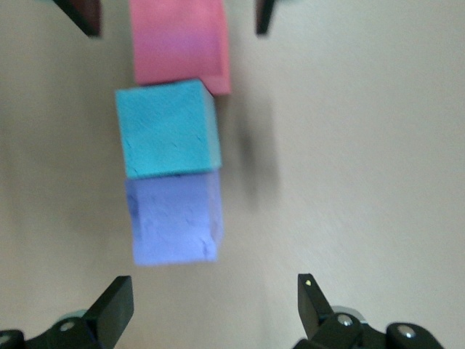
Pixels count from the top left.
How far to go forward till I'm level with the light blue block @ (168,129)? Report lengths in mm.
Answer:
31 mm
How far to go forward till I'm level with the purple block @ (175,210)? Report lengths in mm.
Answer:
33 mm
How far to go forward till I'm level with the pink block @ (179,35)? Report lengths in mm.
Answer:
35 mm
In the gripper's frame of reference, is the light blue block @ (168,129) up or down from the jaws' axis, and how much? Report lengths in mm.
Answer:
up: 87 mm
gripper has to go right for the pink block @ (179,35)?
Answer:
nope
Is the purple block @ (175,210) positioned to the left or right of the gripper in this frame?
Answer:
left
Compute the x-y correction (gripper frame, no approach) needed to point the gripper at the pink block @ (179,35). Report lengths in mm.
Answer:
left: 24 mm, up: 147 mm
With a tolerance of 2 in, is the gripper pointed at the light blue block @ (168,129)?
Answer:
nope
